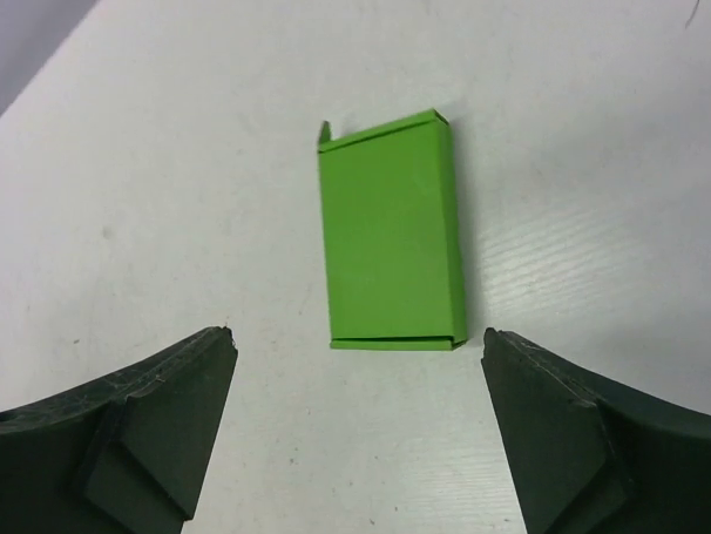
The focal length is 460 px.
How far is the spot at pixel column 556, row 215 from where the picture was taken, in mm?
About 240 millimetres.
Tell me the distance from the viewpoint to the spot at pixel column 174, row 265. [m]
It's about 0.412 metres away.
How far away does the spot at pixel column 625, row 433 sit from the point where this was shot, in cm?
Around 6.9 centimetres.
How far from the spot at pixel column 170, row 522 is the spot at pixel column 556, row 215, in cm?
21.7 centimetres
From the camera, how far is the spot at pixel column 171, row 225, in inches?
Around 16.4 inches.
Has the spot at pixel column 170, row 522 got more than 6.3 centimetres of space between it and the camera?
Yep.
